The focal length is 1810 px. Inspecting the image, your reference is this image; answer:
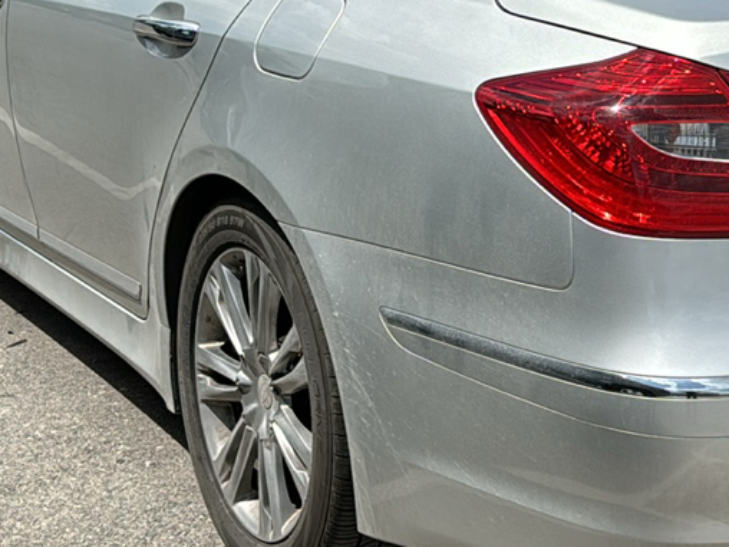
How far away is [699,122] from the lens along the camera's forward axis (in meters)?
2.55

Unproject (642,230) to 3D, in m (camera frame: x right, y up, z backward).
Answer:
(0.39, 0.06, -2.54)

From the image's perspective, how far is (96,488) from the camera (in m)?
4.10

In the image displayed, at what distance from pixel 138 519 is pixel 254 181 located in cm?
98

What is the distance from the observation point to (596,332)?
258 cm

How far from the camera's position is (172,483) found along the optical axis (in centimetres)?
412

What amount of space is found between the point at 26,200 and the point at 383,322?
71.1 inches

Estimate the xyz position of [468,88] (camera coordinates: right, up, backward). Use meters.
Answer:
(0.16, 0.28, -2.77)

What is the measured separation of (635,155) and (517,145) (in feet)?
0.66

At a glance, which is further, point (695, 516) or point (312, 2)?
point (312, 2)

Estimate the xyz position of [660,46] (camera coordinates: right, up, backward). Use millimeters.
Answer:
(429, 329, -2591)

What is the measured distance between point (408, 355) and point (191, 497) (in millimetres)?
1268

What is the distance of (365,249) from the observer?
298 centimetres

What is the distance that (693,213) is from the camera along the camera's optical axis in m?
2.54

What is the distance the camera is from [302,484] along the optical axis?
3321mm

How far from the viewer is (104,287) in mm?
4137

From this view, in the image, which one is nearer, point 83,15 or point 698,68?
point 698,68

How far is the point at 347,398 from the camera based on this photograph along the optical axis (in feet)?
10.1

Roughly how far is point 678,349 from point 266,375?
3.57 ft

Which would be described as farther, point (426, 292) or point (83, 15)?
point (83, 15)

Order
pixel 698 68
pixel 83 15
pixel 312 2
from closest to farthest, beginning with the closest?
pixel 698 68 → pixel 312 2 → pixel 83 15

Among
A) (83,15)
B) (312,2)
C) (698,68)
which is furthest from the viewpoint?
(83,15)

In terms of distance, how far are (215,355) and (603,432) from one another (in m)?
1.22
